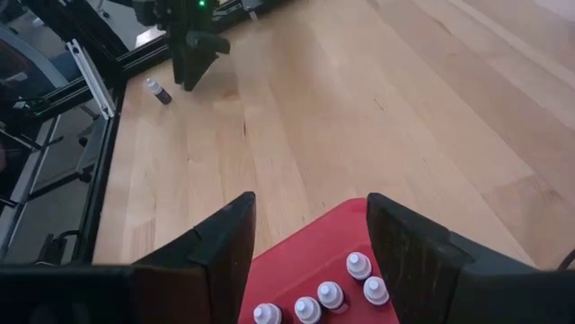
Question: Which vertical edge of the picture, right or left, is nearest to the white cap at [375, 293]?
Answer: right

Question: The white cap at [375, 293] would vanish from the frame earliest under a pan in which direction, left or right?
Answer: left

